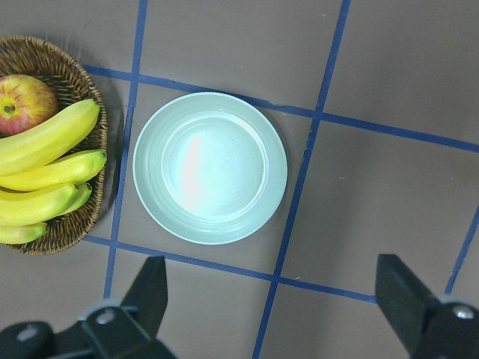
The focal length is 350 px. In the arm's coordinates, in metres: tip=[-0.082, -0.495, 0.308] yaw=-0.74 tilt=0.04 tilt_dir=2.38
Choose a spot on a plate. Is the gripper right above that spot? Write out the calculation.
Plate: at (210, 167)
Where the gripper would land: (268, 161)
Gap right in the image ≈ -0.075 m
Gap up in the image ≈ -0.009 m
Image right, in the arm's axes = (cos(yaw), sin(yaw)) = (cos(-0.74), sin(-0.74)) = (0.738, -0.674)
Image up, in the arm's axes = (-sin(yaw), cos(yaw)) = (0.674, 0.738)
Move = gap right × image right + gap up × image up = -0.075 × (0.738, -0.674) + (-0.009) × (0.674, 0.738) = (-0.061, 0.044) m
Target = tip + move = (-0.082, -0.495) + (-0.061, 0.044) = (-0.143, -0.451) m
Length of the move = √((-0.061)² + 0.044²) = 0.075 m
Lined up (within 0.02 m)? 0.075 ≥ 0.02, so no
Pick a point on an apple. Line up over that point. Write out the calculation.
Apple: at (28, 102)
Where the gripper would land: (268, 161)
Gap right in the image ≈ -0.270 m
Gap up in the image ≈ 0.077 m
Image right, in the arm's axes = (cos(yaw), sin(yaw)) = (cos(-0.74), sin(-0.74)) = (0.738, -0.674)
Image up, in the arm's axes = (-sin(yaw), cos(yaw)) = (0.674, 0.738)
Move = gap right × image right + gap up × image up = -0.270 × (0.738, -0.674) + 0.077 × (0.674, 0.738) = (-0.147, 0.239) m
Target = tip + move = (-0.082, -0.495) + (-0.147, 0.239) = (-0.229, -0.256) m
Length of the move = √((-0.147)² + 0.239²) = 0.281 m
Lined up before moving (within 0.02 m)? 0.281 ≥ 0.02, so no
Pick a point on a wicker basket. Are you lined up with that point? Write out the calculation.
Wicker basket: at (27, 55)
Where the gripper would land: (268, 161)
Gap right in the image ≈ -0.295 m
Gap up in the image ≈ 0.134 m
Image right, in the arm's axes = (cos(yaw), sin(yaw)) = (cos(-0.74), sin(-0.74)) = (0.738, -0.674)
Image up, in the arm's axes = (-sin(yaw), cos(yaw)) = (0.674, 0.738)
Move = gap right × image right + gap up × image up = -0.295 × (0.738, -0.674) + 0.134 × (0.674, 0.738) = (-0.127, 0.298) m
Target = tip + move = (-0.082, -0.495) + (-0.127, 0.298) = (-0.209, -0.197) m
Length of the move = √((-0.127)² + 0.298²) = 0.324 m
Lined up (within 0.02 m)? 0.324 ≥ 0.02, so no
